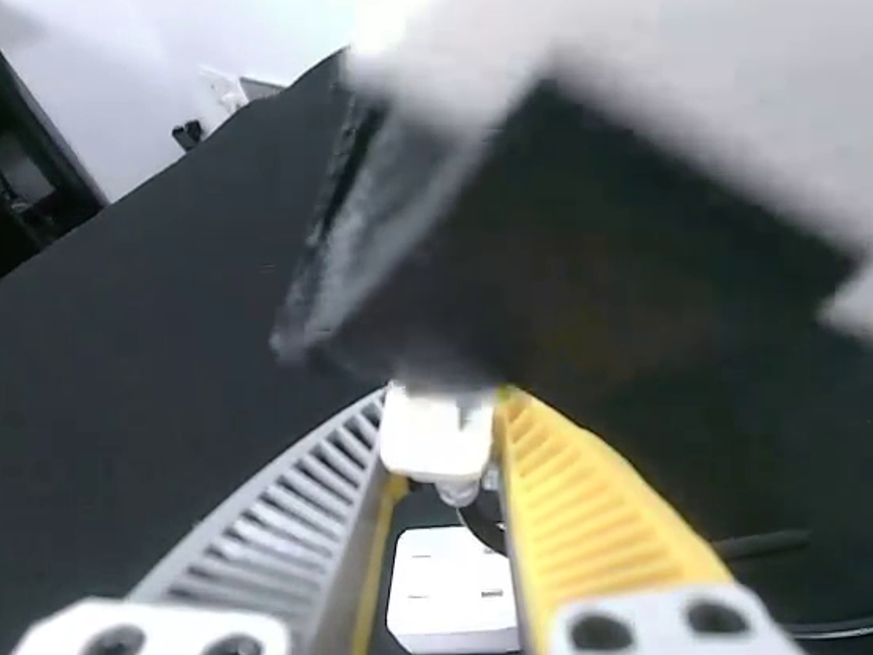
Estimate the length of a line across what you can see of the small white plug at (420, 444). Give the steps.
Physical span: about 1.7 cm
Endpoints: (380, 439), (489, 453)
Span in the image = sqrt((489 - 380)^2 + (453 - 439)^2) = 110 px
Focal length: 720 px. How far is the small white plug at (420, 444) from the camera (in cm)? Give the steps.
Distance from the camera = focal length * physical span / span in the image = 720 * 1.7 / 110 = 11.1 cm
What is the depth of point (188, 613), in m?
0.072
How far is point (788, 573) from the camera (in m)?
0.211
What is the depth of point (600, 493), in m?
0.096
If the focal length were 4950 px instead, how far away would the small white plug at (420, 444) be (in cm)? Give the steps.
Distance from the camera = focal length * physical span / span in the image = 4950 * 1.7 / 110 = 76.5 cm
